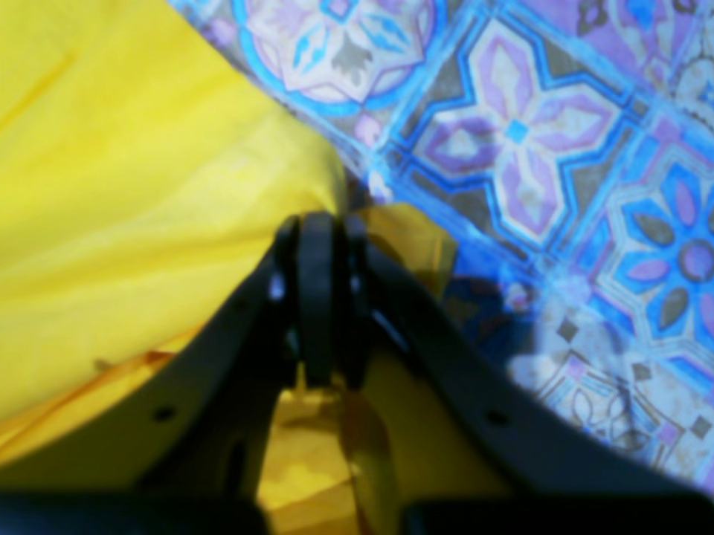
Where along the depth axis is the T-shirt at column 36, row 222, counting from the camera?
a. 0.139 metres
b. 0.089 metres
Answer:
a. 0.139 metres
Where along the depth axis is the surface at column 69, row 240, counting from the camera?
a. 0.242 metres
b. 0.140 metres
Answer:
b. 0.140 metres
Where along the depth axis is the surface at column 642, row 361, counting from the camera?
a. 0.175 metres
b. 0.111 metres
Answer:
a. 0.175 metres
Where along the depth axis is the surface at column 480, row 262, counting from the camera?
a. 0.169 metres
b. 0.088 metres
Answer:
a. 0.169 metres
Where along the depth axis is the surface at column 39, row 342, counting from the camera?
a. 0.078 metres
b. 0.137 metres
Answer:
b. 0.137 metres
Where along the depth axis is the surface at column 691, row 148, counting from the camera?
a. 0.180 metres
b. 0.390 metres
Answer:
a. 0.180 metres
